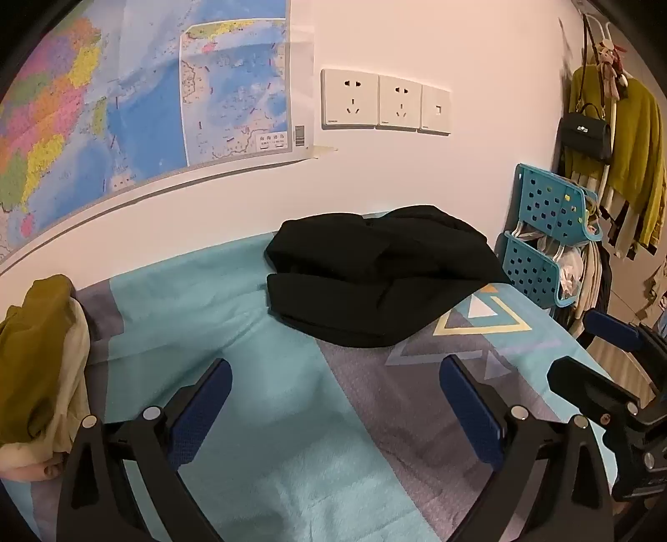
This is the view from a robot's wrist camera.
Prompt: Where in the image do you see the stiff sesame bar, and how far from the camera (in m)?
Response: I don't see the stiff sesame bar anywhere in the frame.

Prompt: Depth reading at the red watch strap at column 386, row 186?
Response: The camera can't see the red watch strap from here.

Prompt: I'm checking: the spot at column 289, row 195 further than 0.2m from the camera? True or false?
Response: true

